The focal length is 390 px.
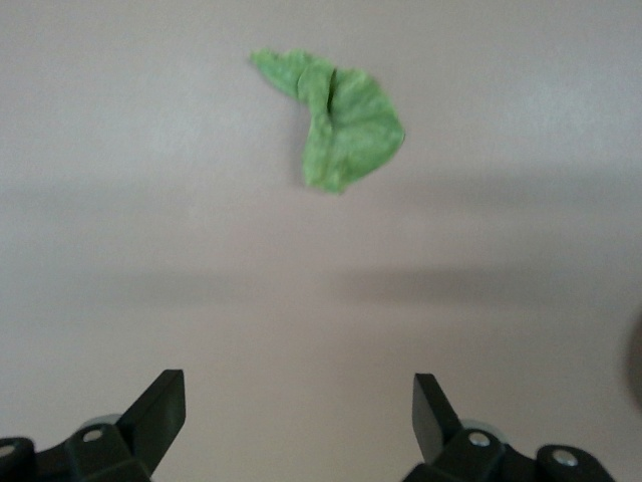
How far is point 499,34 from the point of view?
0.317m

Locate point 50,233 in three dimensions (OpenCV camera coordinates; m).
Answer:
(-0.272, -0.012, 0.383)

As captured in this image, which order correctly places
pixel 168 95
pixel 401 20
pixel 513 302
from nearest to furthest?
1. pixel 401 20
2. pixel 168 95
3. pixel 513 302

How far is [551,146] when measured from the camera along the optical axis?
33.4 cm

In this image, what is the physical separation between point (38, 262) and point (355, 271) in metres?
0.320

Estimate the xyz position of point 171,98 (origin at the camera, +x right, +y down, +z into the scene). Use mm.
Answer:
(-137, -131, 346)

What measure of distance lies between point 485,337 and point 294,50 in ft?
1.041

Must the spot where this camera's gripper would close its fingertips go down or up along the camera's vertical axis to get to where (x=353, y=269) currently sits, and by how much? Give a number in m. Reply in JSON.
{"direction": "up", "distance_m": 0.039}

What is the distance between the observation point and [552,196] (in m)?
0.343

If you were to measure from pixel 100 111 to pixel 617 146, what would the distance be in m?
0.458

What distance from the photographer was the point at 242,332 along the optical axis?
0.394 meters

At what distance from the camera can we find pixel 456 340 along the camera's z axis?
1.248 feet

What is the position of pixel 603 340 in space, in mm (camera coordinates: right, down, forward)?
(268, 92, 370)

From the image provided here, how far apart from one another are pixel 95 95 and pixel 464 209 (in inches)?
13.78

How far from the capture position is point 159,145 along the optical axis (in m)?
0.356

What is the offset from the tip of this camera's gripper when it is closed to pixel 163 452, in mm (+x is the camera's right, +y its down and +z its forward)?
(-45, 9, -32)

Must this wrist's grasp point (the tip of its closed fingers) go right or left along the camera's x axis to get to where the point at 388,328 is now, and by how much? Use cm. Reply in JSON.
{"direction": "right", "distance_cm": 7.4}

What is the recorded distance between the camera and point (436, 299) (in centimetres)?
37.2

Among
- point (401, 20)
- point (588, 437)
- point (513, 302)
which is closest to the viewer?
point (401, 20)

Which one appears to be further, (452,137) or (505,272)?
(505,272)

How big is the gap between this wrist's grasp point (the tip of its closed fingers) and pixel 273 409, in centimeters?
27.5

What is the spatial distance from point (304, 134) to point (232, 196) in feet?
0.289

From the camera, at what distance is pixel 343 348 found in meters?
0.390

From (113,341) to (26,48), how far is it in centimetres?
28.7

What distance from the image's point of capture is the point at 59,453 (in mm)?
104

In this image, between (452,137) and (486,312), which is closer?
(452,137)

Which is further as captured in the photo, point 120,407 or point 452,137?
point 120,407
